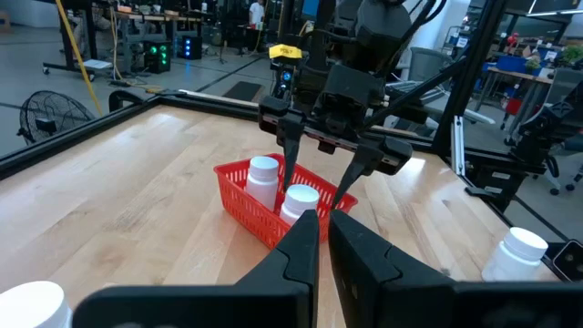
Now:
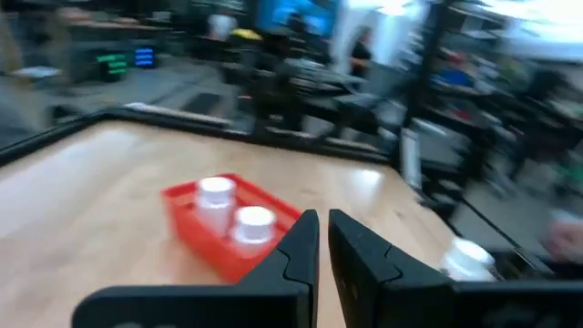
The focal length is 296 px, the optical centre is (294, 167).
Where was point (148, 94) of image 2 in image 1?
[193, 83]
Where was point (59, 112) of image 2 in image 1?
[114, 99]
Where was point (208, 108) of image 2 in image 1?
[250, 96]
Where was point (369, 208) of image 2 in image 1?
[412, 194]
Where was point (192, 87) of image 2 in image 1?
[234, 76]
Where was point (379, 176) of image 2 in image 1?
[423, 163]
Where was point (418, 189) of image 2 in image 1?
[464, 177]
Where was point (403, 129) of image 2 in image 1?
[450, 115]
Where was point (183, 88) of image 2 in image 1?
[225, 78]
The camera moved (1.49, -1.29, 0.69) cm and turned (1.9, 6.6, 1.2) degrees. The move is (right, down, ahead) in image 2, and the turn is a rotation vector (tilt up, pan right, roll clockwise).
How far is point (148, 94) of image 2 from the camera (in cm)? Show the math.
In image 1: (193, 83)
Lens distortion: small
Corrected for the turn = (193, 83) rotated by (-1.9, -6.6, -1.2) degrees = (153, 92)
Parallax in x = 153 − 148 = 5 px, too small to triangulate
Depth ≈ 336.7 cm
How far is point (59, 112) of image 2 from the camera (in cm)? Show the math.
In image 1: (114, 99)
Lens distortion: small
Corrected for the turn = (114, 99) rotated by (-1.9, -6.6, -1.2) degrees = (64, 109)
Parallax in x = 64 − 59 = 5 px, too small to triangulate
Depth ≈ 60.1 cm
